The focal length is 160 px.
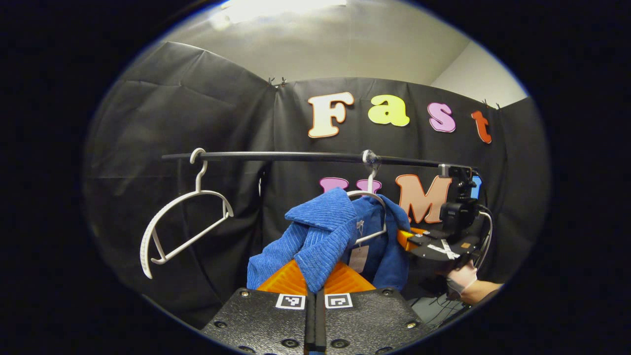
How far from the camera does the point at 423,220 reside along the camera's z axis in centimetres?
67.4

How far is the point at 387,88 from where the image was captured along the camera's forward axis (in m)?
0.728

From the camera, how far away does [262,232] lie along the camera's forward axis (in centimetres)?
88.8

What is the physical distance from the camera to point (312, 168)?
2.726ft

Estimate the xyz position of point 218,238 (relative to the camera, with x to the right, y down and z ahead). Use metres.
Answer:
(-0.439, 0.308, 0.574)

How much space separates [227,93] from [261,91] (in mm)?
281

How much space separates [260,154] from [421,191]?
769 mm

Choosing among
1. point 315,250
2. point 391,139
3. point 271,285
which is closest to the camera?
point 271,285

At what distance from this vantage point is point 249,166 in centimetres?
80.7

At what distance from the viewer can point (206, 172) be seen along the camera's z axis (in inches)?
22.35

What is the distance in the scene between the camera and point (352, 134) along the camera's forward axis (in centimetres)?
78.6

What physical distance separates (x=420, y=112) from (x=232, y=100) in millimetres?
1025

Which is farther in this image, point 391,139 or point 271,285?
point 391,139

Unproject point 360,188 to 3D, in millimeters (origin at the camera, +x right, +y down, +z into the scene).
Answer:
(231, 53, 763)

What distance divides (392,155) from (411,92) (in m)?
0.498

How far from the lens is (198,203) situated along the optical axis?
1.684 ft

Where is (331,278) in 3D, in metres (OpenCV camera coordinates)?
(0.012, 0.081, 0.091)

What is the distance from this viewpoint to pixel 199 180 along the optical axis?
254mm

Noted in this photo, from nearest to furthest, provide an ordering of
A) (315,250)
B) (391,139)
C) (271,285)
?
(271,285), (315,250), (391,139)

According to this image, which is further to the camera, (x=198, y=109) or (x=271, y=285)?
(x=198, y=109)

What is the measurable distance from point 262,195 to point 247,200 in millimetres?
123

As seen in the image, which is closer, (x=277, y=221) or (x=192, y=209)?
(x=192, y=209)

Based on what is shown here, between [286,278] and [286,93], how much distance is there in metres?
1.103
